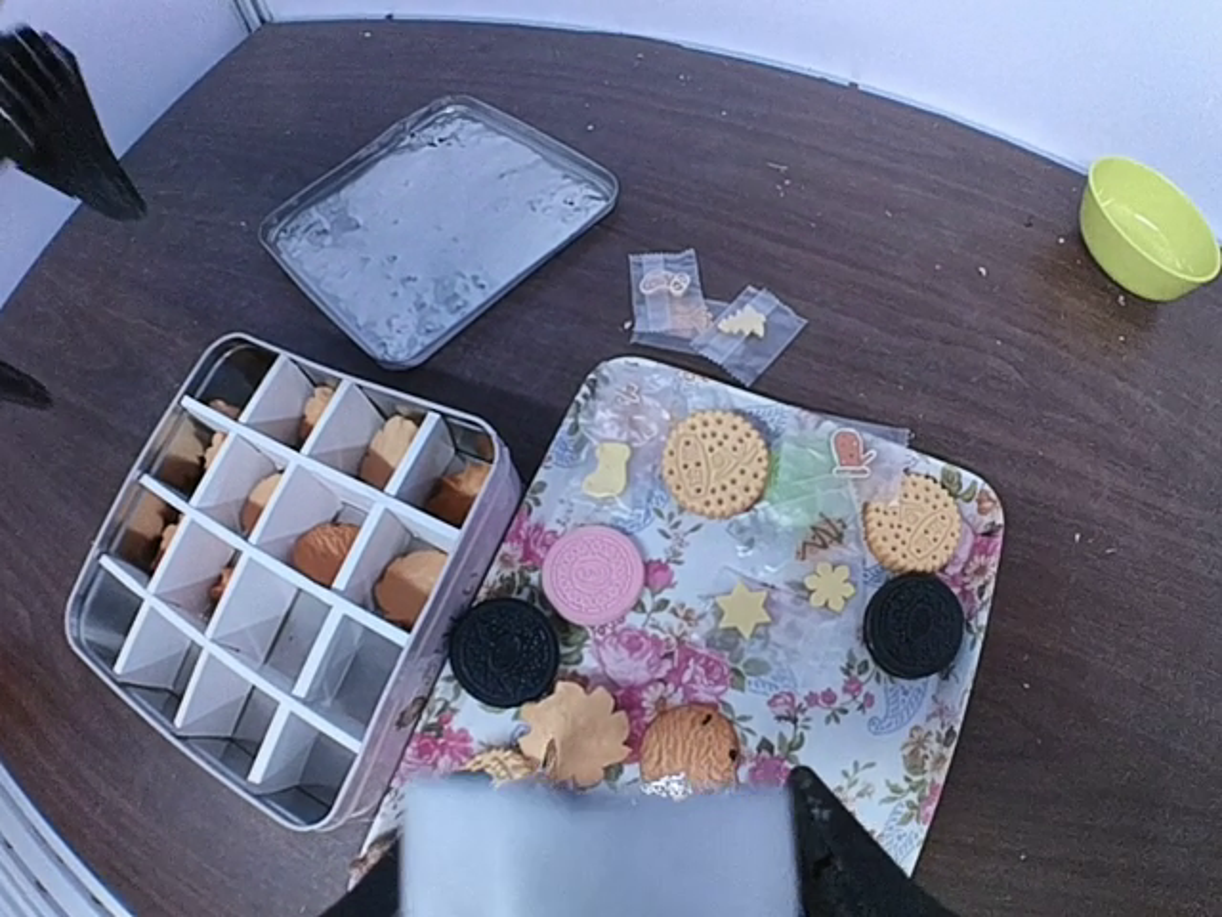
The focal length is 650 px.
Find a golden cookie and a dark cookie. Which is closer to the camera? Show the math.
Golden cookie: at (715, 463), depth ~ 28.3 cm
Dark cookie: at (503, 644), depth ~ 25.3 cm
Depths: 25.3 < 28.3
Closer: dark cookie
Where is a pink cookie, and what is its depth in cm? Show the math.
Position in the image: (592, 568)
Edge pixels: (543, 575), (644, 575)
Size in the image = 644 - 543 = 101 px
True size ~ 4.4 cm
Depth = focal length * true size / size in the image = 650 * 4.4 / 101 = 28.3 cm
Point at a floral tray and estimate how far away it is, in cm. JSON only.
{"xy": [799, 686], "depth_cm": 25.5}
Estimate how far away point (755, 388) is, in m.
0.32
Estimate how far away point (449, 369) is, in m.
0.34
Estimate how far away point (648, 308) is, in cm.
34.1
